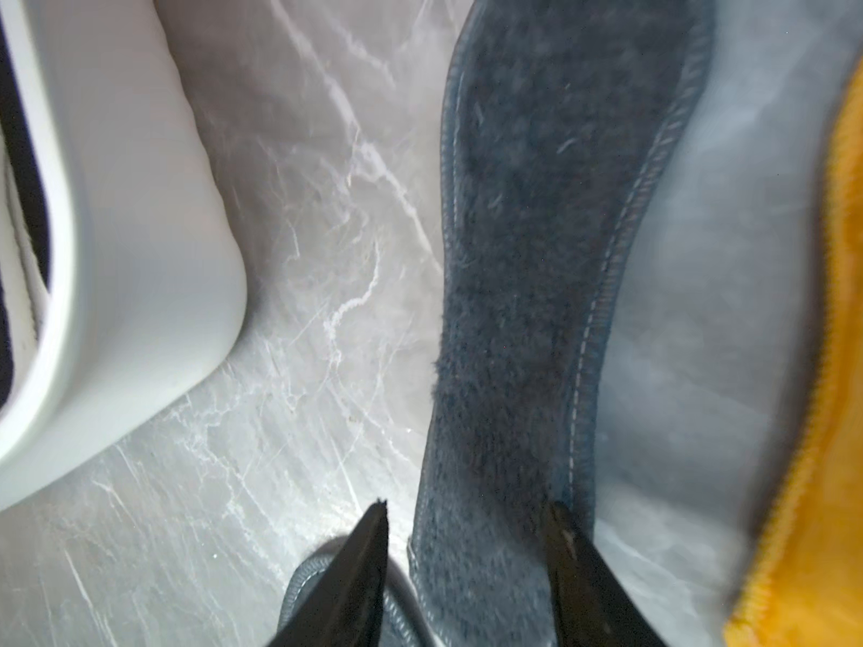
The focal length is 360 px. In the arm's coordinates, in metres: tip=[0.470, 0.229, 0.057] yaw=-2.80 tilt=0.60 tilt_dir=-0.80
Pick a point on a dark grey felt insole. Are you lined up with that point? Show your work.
Dark grey felt insole: at (576, 82)
Where the gripper would land, going straight down: (497, 474)
Gap right in the picture ≈ 0.029 m
Gap up in the picture ≈ 0.126 m
Picture right, in the arm's axes = (cos(yaw), sin(yaw)) = (cos(-2.80), sin(-2.80)) = (-0.942, -0.335)
Picture up, in the arm's axes = (-sin(yaw), cos(yaw)) = (0.335, -0.942)
Move = gap right * picture right + gap up * picture up = 0.029 * (-0.942, -0.335) + 0.126 * (0.335, -0.942) = (0.015, -0.128) m
Target = tip + move = (0.470, 0.229) + (0.015, -0.128) = (0.485, 0.101) m
Distance to move = sqrt(0.015^2 + (-0.128)^2) = 0.129 m
Lined up (within 0.02 m)? 0.129 >= 0.02, so no
